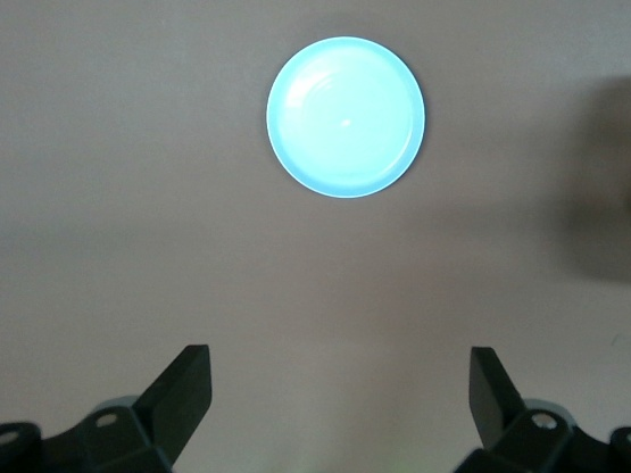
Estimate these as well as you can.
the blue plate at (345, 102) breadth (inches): 7.3
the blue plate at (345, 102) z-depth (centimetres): 52.1
